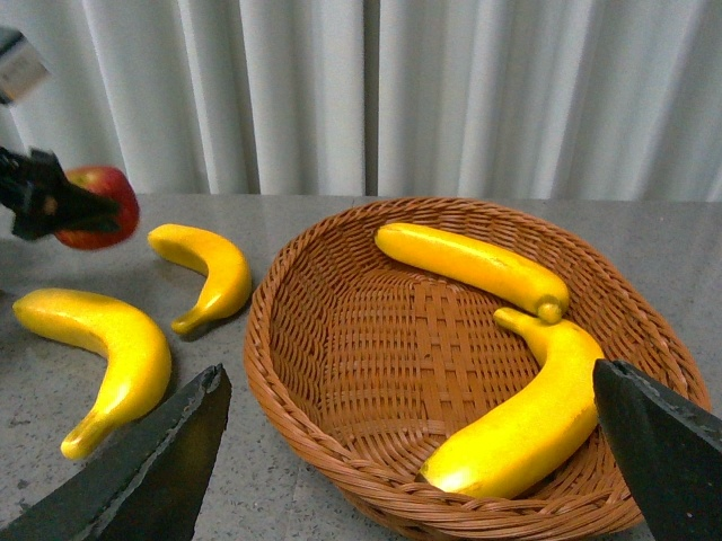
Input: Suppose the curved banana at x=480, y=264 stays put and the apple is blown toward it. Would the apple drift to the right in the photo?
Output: Yes
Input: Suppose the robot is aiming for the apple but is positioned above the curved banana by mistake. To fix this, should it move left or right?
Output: Left
